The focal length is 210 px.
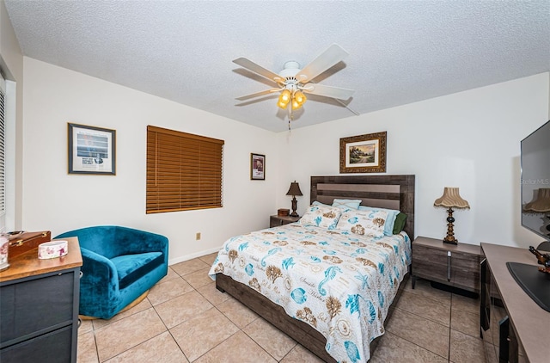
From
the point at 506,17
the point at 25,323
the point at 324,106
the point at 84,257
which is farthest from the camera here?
the point at 324,106

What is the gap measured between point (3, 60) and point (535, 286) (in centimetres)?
375

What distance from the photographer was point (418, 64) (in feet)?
6.84

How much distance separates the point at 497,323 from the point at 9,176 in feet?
12.2

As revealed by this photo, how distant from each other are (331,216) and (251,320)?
1.78 m

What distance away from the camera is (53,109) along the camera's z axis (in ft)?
7.41

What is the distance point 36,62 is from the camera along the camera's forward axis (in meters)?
2.14

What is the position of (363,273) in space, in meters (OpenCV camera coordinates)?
(0.68, 0.71, 1.63)

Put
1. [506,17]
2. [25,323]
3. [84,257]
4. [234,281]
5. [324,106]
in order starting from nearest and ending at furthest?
[25,323], [506,17], [84,257], [234,281], [324,106]

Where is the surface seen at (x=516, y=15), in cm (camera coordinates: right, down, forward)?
(169, -116, 147)

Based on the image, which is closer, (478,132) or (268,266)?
(268,266)

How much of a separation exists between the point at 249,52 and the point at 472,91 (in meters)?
2.81

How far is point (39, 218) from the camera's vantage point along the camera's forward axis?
2201 mm

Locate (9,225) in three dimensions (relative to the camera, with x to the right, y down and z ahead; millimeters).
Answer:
(-2236, 372, 1768)

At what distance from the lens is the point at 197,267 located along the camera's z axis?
10.5 feet

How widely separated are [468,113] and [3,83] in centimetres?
477

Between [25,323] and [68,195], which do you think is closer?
[25,323]

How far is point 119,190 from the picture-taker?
2744 mm

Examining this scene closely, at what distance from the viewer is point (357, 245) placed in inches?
91.4

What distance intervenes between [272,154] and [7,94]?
377cm

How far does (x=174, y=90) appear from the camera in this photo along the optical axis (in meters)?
2.81

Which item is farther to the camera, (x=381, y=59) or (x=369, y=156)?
(x=369, y=156)

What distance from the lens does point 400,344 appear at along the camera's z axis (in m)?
1.74
